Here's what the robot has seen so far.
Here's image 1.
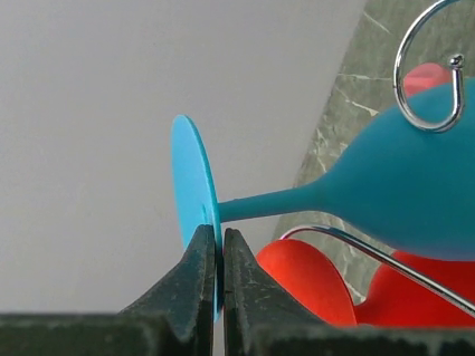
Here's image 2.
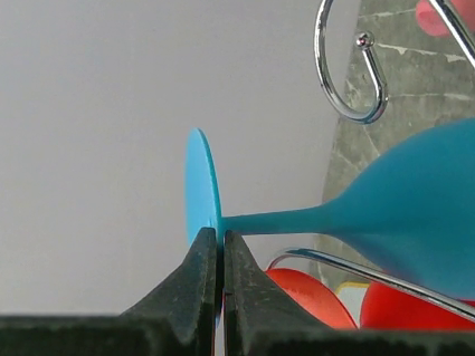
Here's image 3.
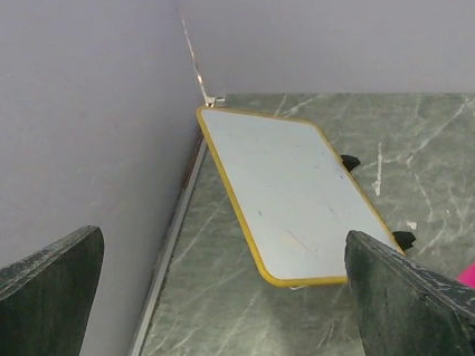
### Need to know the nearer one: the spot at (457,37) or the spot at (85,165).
spot at (85,165)

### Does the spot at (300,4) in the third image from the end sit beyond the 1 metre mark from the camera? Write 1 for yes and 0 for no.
0

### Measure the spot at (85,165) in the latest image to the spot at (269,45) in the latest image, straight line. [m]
0.404

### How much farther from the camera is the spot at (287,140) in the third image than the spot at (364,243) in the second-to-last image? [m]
0.466

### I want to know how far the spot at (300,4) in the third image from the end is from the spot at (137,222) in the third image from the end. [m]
0.365

